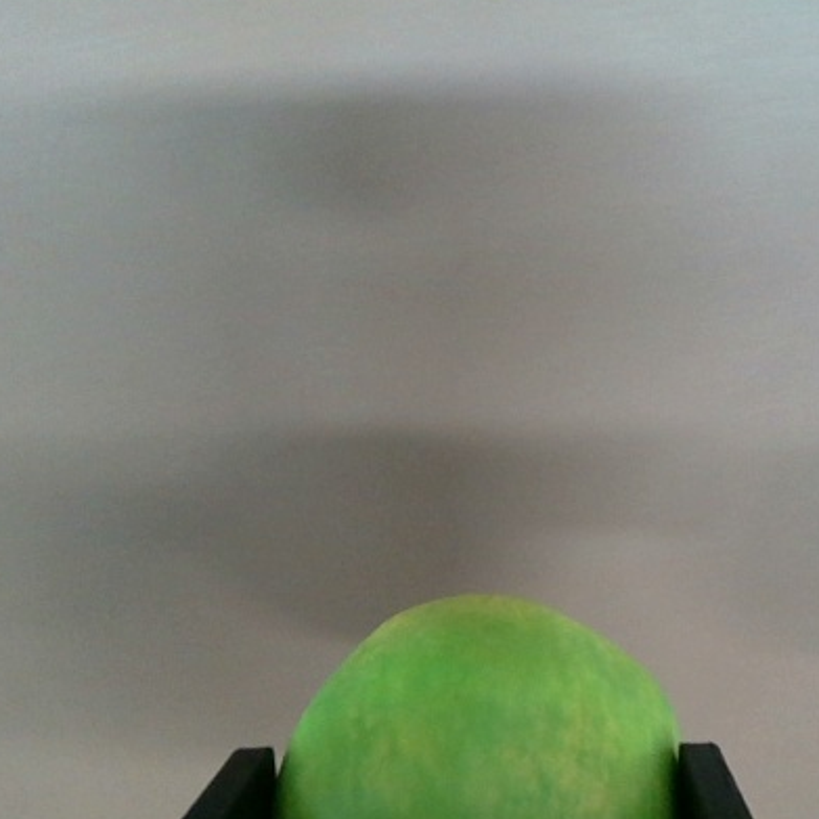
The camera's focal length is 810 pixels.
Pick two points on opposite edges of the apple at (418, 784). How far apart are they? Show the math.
True size: about 6.8 cm
Endpoints: (279, 784), (673, 784)
Apparent size = 673 - 279 = 394 px
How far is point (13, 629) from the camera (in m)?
0.323
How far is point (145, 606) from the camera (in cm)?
31.2
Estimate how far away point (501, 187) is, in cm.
23.3
